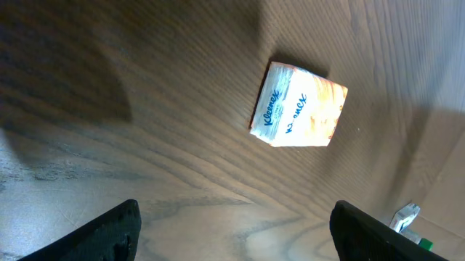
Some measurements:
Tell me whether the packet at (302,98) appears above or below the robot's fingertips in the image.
above
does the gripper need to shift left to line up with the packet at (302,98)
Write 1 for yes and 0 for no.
0
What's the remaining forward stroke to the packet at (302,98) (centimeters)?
7.6
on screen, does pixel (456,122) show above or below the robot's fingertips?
above
